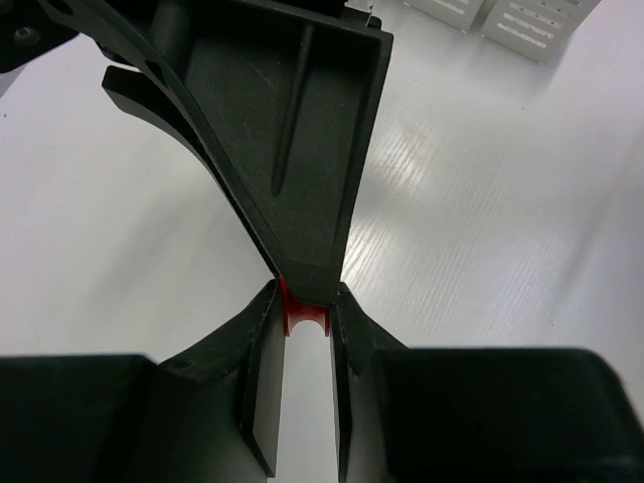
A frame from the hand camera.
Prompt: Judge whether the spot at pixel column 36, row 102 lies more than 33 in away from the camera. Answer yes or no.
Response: No.

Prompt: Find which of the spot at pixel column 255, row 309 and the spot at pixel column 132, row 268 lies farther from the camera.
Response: spot at pixel column 132, row 268

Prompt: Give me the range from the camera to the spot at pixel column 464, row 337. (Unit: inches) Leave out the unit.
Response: 14

